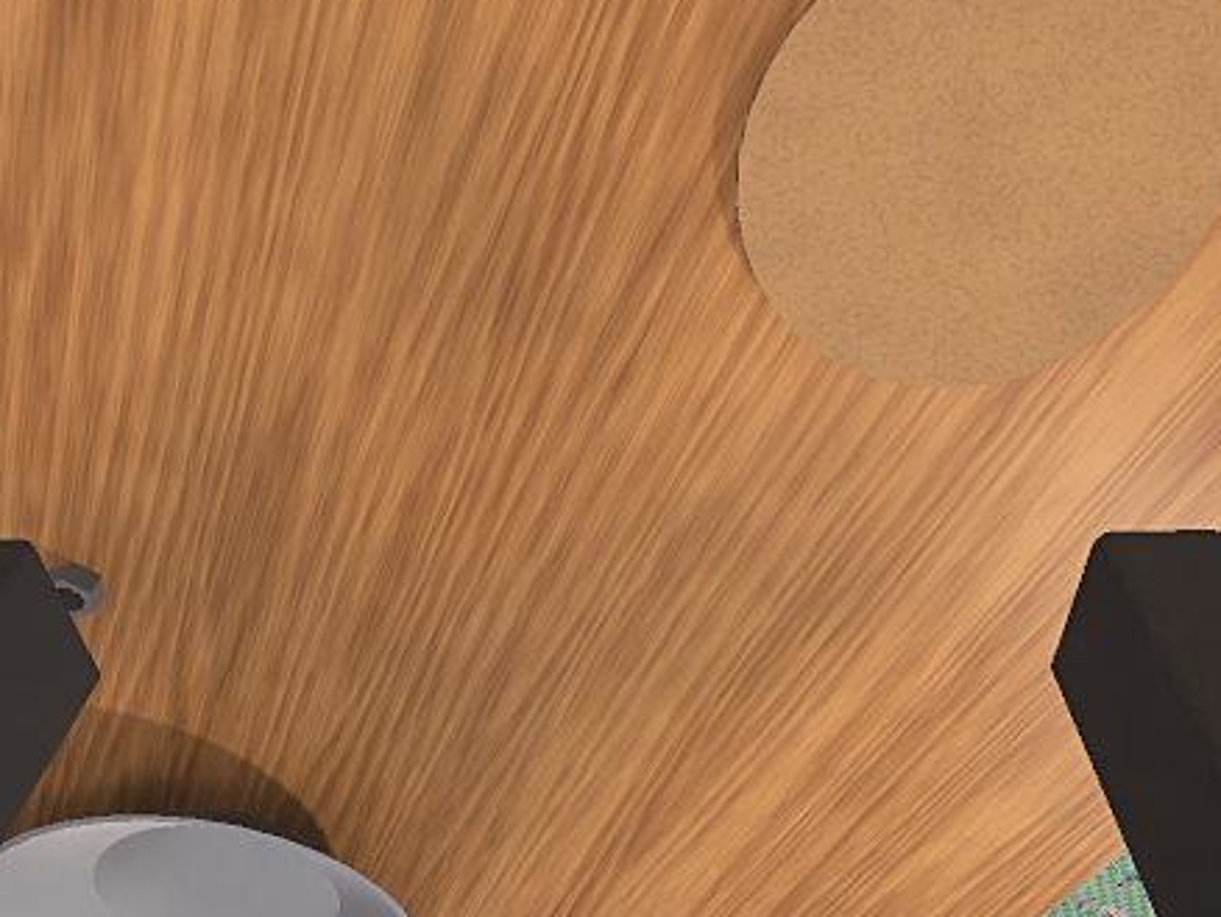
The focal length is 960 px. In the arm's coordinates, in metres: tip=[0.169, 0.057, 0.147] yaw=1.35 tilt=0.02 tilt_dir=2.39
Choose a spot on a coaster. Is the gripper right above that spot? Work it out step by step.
Coaster: pixel (991, 140)
Going straight down, the gripper lands at: (607, 203)
Error right in the image ≈ 0.076 m
Error up in the image ≈ 0.014 m
Image right, in the arm's axes = (cos(yaw), sin(yaw)) = (cos(1.35), sin(1.35)) = (0.219, 0.976)
Image up, in the arm's axes = (-sin(yaw), cos(yaw)) = (-0.976, 0.219)
Move = error right · image right + error up · image up = 0.076 · (0.219, 0.976) + 0.014 · (-0.976, 0.219) = (0.003, 0.077) m
Target = tip + move = (0.169, 0.057) + (0.003, 0.077) = (0.172, 0.134) m
Length of the move = √(0.003² + 0.077²) = 0.077 m
Lined up (within 0.02 m)? 0.077 ≥ 0.02, so no
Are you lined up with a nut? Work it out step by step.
Nut: pixel (79, 583)
Going straight down, the gripper lands at: (607, 203)
Error right in the image ≈ -0.141 m
Error up in the image ≈ -0.100 m
Image right, in the arm's axes = (cos(yaw), sin(yaw)) = (cos(1.35), sin(1.35)) = (0.219, 0.976)
Image up, in the arm's axes = (-sin(yaw), cos(yaw)) = (-0.976, 0.219)
Move = error right · image right + error up · image up = -0.141 · (0.219, 0.976) + (-0.100) · (-0.976, 0.219) = (0.067, -0.160) m
Target = tip + move = (0.169, 0.057) + (0.067, -0.160) = (0.236, -0.103) m
Length of the move = √(0.067² + (-0.160)²) = 0.173 m
Lined up (within 0.02 m)? 0.173 ≥ 0.02, so no
